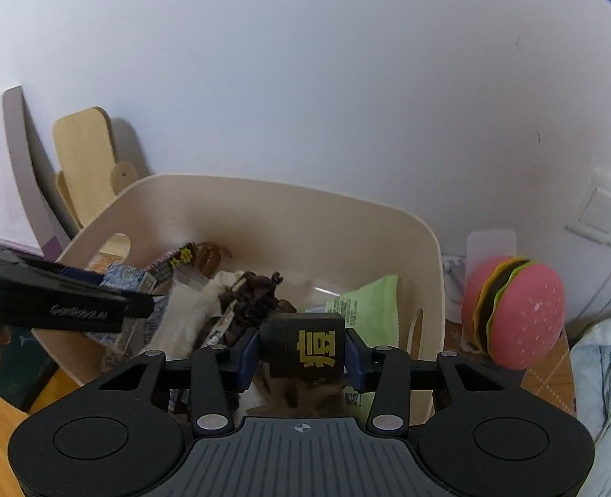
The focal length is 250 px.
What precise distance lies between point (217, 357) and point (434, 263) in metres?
0.144

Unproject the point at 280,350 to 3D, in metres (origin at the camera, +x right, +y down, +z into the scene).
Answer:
(-0.012, 0.050, 0.111)

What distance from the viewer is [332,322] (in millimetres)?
114

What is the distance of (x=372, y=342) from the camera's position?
0.157 m

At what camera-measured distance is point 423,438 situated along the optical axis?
4.3 cm

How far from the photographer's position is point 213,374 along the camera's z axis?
0.072m

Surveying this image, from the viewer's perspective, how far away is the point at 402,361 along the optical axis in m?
0.081

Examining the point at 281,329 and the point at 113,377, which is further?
the point at 281,329

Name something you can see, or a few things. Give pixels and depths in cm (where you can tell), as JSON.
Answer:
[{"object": "worktop", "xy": [455, 338]}, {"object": "pink burger-shaped toy", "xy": [515, 314]}, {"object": "black box", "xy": [304, 344], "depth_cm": 11.2}]

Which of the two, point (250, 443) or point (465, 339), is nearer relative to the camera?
point (250, 443)

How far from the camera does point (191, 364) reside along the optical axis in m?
0.076

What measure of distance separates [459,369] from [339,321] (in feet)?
0.201

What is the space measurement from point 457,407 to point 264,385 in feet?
0.428

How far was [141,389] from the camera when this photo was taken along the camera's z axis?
56 millimetres

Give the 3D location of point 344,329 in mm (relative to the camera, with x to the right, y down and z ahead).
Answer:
(19, 40, 114)

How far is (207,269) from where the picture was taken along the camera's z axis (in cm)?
21.7

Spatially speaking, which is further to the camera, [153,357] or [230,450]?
[153,357]

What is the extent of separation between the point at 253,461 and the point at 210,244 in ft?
0.675
